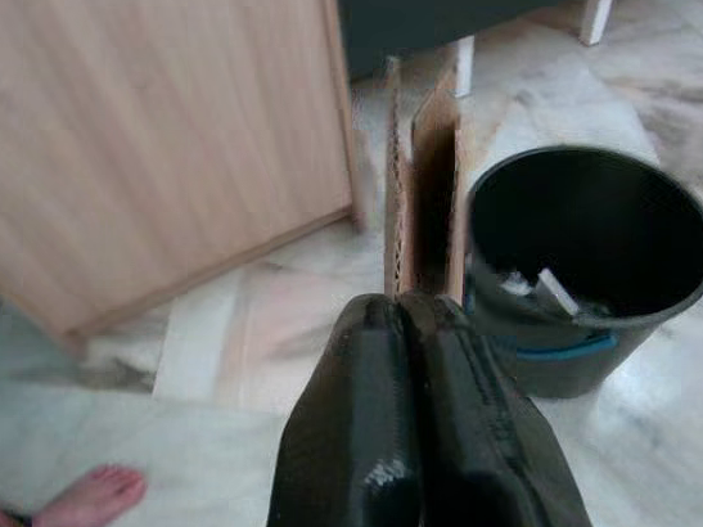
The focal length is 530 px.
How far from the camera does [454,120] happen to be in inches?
5.42

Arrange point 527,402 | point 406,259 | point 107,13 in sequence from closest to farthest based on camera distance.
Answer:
point 527,402 → point 406,259 → point 107,13

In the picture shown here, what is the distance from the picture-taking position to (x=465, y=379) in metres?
0.066

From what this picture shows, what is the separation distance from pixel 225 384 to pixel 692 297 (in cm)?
64.3

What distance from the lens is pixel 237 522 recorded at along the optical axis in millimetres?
704

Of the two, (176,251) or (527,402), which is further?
(176,251)

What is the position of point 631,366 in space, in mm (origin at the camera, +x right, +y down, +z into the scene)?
(418, 155, 768)

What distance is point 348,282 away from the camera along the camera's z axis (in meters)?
0.910

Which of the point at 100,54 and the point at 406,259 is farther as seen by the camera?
the point at 100,54

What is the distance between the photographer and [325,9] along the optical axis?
647 mm

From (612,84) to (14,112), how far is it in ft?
3.751

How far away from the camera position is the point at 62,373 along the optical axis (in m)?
0.873

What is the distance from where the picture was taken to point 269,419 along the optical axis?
30.87 inches

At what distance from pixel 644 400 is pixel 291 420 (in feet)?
2.662

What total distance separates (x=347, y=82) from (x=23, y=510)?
2.550ft

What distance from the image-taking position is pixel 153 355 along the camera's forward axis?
0.869 m

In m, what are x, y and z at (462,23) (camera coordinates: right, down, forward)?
(0.196, -0.427, 0.929)

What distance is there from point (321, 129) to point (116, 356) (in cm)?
51.1

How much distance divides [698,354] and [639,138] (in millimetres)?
485

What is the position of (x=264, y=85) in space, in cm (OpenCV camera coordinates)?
(-11.4, -23.1, 68.0)

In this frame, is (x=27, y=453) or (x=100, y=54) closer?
(x=100, y=54)

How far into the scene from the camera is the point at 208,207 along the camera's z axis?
781 mm

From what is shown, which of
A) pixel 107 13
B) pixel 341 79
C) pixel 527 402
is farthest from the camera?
pixel 341 79
